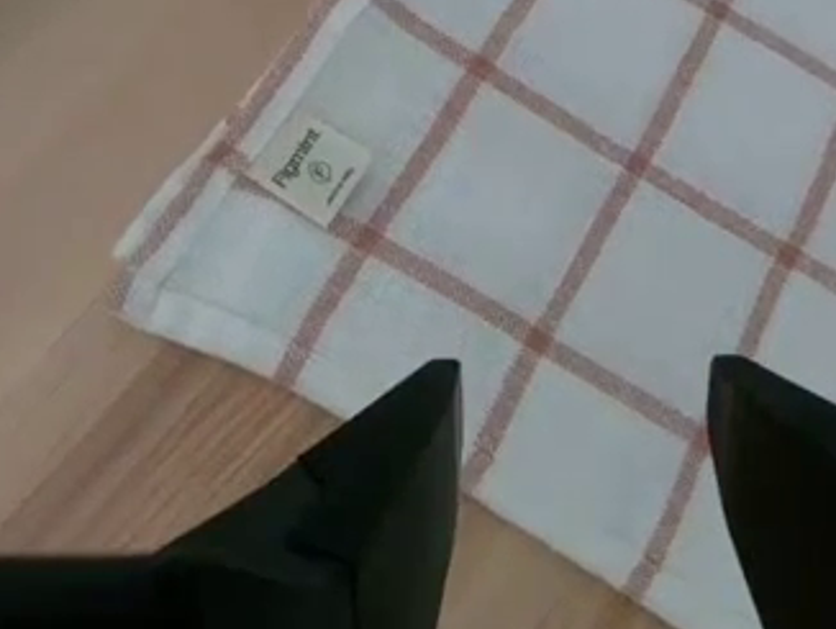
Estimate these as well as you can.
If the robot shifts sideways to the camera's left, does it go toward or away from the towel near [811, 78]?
Away from
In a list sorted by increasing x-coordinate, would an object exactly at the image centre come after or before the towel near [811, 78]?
Before
